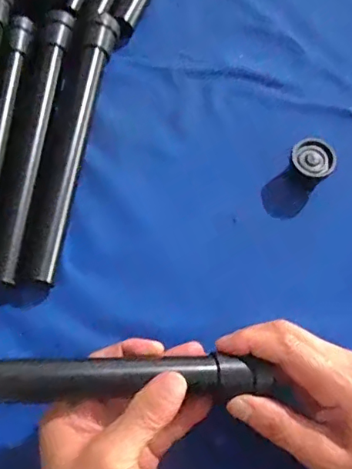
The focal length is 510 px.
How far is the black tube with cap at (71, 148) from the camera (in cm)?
42.7
